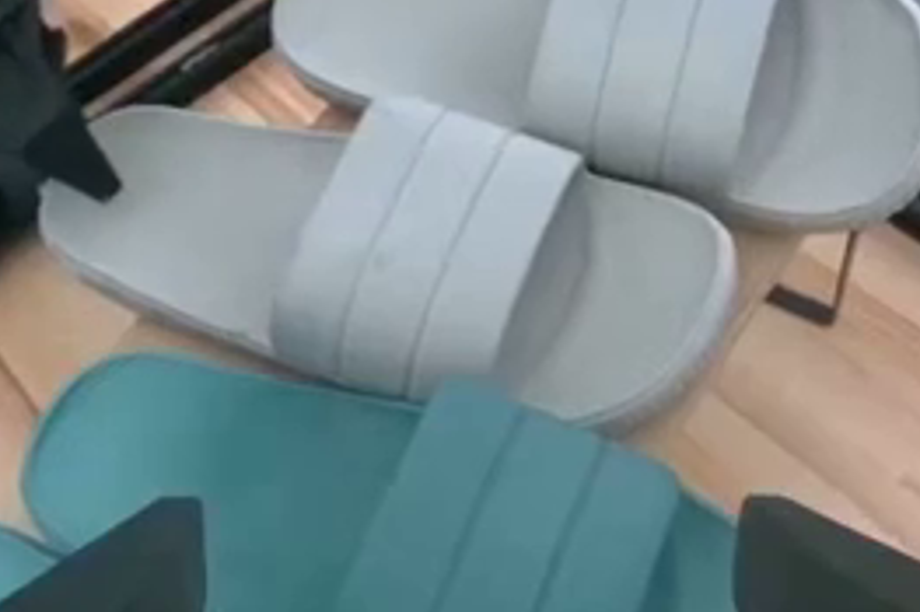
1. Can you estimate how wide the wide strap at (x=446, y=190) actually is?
Somewhere near 0.071 m.
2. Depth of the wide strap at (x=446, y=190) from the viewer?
About 0.354 m from the camera.
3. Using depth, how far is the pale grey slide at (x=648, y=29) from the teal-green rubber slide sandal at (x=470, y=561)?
0.178 m or so.
